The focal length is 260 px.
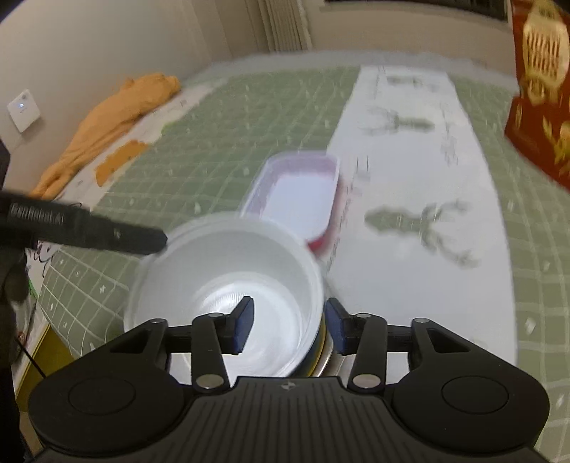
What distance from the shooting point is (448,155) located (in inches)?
15.59

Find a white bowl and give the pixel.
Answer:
(228, 271)

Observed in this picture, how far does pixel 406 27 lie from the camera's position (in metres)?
1.31

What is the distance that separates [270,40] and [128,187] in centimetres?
191.6

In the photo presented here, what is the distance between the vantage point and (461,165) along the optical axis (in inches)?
14.79

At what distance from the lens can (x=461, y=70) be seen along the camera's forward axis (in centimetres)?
67.8

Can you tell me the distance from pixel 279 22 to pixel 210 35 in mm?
633

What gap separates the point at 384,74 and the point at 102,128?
1.05 metres

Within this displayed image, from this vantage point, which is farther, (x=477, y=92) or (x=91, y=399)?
(x=477, y=92)

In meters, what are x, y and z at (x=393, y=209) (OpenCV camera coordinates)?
(0.145, -0.043, 0.346)

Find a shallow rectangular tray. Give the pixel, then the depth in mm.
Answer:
(299, 192), 401 mm

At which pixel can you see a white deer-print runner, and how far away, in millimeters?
(410, 178), 377 millimeters

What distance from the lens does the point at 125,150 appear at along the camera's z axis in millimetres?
693

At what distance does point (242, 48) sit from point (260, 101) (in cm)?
140.5

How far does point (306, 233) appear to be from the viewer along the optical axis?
34.8 centimetres

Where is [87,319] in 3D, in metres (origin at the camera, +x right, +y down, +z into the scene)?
(-0.321, 0.127, 0.322)

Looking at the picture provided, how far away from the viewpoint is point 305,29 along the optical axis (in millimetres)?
1581

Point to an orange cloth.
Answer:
(118, 118)

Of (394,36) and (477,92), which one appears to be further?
(394,36)

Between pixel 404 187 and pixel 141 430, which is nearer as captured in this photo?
pixel 141 430

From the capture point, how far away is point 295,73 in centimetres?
81.3
